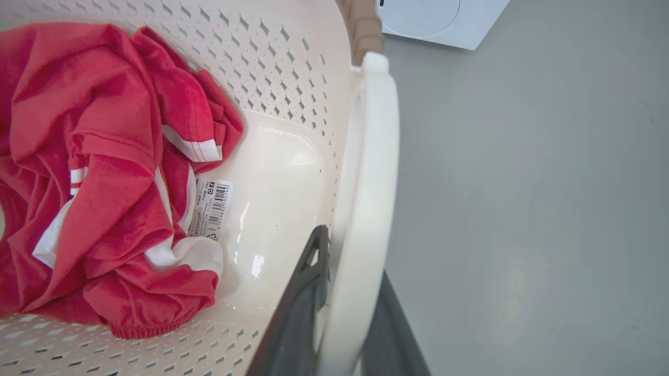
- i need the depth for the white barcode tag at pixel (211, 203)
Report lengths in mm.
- Its depth is about 204 mm.
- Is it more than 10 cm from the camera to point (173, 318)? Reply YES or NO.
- YES.
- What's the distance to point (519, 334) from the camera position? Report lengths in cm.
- I'd estimate 18.7 cm.
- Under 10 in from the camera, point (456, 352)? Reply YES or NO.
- YES.
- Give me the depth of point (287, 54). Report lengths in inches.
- Somewhere near 5.4 in.
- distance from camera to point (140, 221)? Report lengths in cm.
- It's about 15.5 cm away.
